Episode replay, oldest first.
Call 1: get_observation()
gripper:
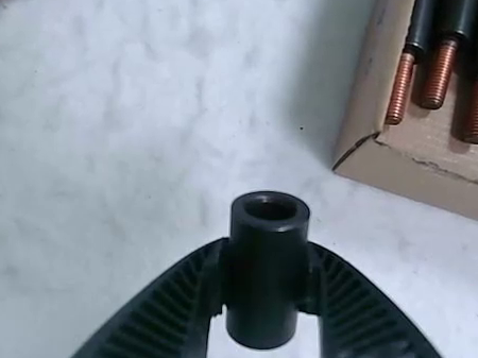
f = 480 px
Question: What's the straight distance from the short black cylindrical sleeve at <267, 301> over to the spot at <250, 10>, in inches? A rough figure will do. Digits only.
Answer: 6

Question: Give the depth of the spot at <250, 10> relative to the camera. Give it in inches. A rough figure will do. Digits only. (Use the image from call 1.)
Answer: 8

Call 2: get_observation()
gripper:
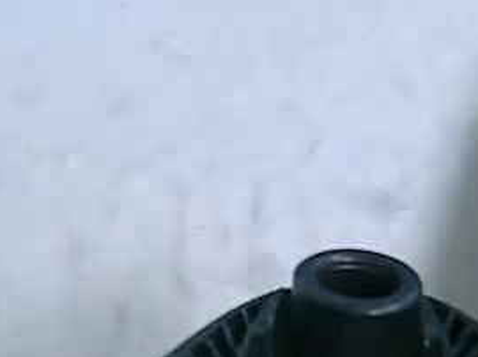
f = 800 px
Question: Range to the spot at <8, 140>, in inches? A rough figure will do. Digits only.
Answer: 10

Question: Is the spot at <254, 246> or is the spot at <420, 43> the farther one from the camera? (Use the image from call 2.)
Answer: spot at <420, 43>

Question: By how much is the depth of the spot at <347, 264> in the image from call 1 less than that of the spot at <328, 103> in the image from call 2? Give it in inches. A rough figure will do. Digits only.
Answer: 6

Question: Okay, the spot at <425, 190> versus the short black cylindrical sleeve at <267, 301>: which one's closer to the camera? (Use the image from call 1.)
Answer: short black cylindrical sleeve at <267, 301>

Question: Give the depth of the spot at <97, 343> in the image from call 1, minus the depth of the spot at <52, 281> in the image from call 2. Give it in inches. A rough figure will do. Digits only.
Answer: -5

